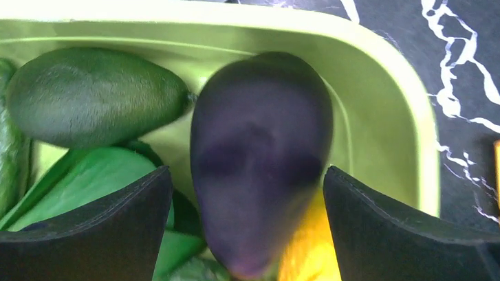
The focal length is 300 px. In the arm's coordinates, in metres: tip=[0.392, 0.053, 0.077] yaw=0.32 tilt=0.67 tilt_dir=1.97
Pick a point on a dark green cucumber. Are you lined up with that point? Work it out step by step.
Dark green cucumber: at (0, 174)
Where the gripper would land if lowered straight down: (247, 173)
Error right in the picture ≈ -0.158 m
Error up in the picture ≈ -0.012 m
Picture right, in the arm's axes = (cos(yaw), sin(yaw)) = (cos(0.32), sin(0.32)) = (0.949, 0.315)
Picture up, in the arm's axes = (-sin(yaw), cos(yaw)) = (-0.315, 0.949)
Move = error right * picture right + error up * picture up = -0.158 * (0.949, 0.315) + (-0.012) * (-0.315, 0.949) = (-0.146, -0.061) m
New position = tip + move = (0.392, 0.053) + (-0.146, -0.061) = (0.246, -0.008) m
Distance to move = sqrt((-0.146)^2 + (-0.061)^2) = 0.158 m
Lined up (within 0.02 m)? 0.158 >= 0.02, so no
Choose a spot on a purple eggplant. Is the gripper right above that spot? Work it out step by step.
Purple eggplant: at (263, 118)
Where the gripper would land if lowered straight down: (247, 173)
Error right in the picture ≈ 0.008 m
Error up in the picture ≈ 0.029 m
Picture right, in the arm's axes = (cos(yaw), sin(yaw)) = (cos(0.32), sin(0.32)) = (0.949, 0.315)
Picture up, in the arm's axes = (-sin(yaw), cos(yaw)) = (-0.315, 0.949)
Move = error right * picture right + error up * picture up = 0.008 * (0.949, 0.315) + 0.029 * (-0.315, 0.949) = (-0.002, 0.030) m
New position = tip + move = (0.392, 0.053) + (-0.002, 0.030) = (0.390, 0.083) m
Distance to move = sqrt((-0.002)^2 + 0.030^2) = 0.030 m
Lined up (within 0.02 m)? 0.030 >= 0.02, so no
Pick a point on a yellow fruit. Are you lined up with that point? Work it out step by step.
Yellow fruit: at (309, 279)
Where the gripper would land if lowered straight down: (247, 173)
Error right in the picture ≈ 0.036 m
Error up in the picture ≈ -0.073 m
Picture right, in the arm's axes = (cos(yaw), sin(yaw)) = (cos(0.32), sin(0.32)) = (0.949, 0.315)
Picture up, in the arm's axes = (-sin(yaw), cos(yaw)) = (-0.315, 0.949)
Move = error right * picture right + error up * picture up = 0.036 * (0.949, 0.315) + (-0.073) * (-0.315, 0.949) = (0.057, -0.058) m
New position = tip + move = (0.392, 0.053) + (0.057, -0.058) = (0.449, -0.005) m
Distance to move = sqrt(0.057^2 + (-0.058)^2) = 0.081 m
Lined up (within 0.02 m)? 0.081 >= 0.02, so no
